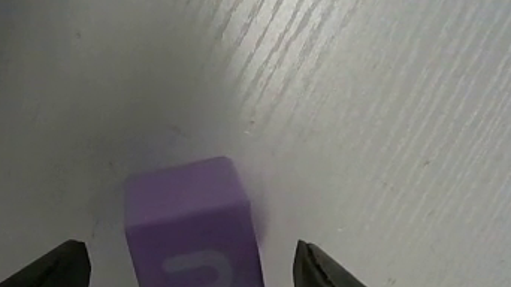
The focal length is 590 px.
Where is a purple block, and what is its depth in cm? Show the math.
Pixel: (189, 223)
Opposite edges: (131, 254), (253, 227)
Apparent span = sqrt((253 - 131)**2 + (254 - 227)**2) = 125 px
Real span ~ 2.8 cm
Distance = focal length * real span / apparent span = 590 * 2.8 / 125 = 13.2 cm
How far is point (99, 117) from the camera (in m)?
0.151
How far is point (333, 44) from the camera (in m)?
0.152
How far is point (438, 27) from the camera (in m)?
0.154
